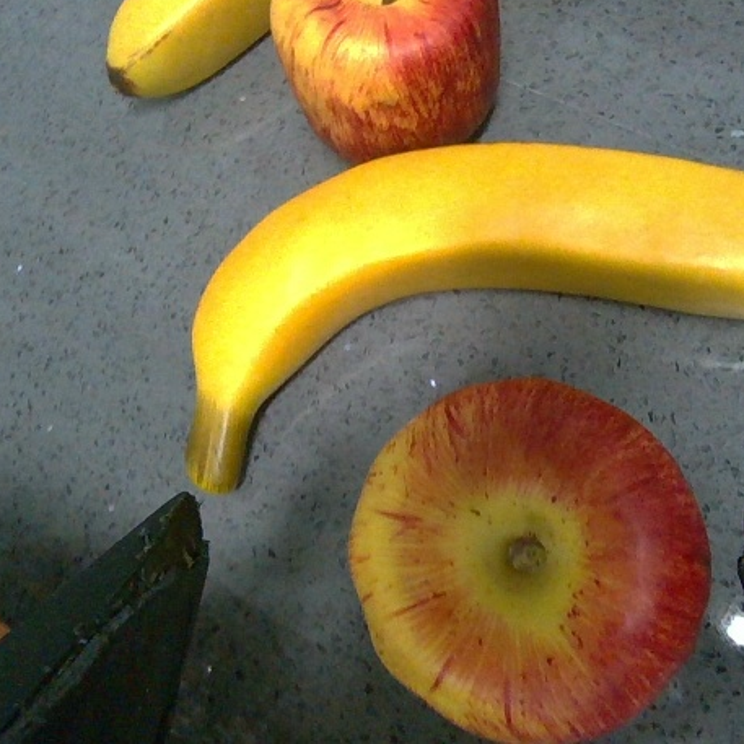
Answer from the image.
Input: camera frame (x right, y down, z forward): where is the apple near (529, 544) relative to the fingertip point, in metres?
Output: (0.014, 0.011, 0.013)
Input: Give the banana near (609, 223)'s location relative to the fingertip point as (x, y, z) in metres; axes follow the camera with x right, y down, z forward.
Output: (0.043, -0.056, 0.061)
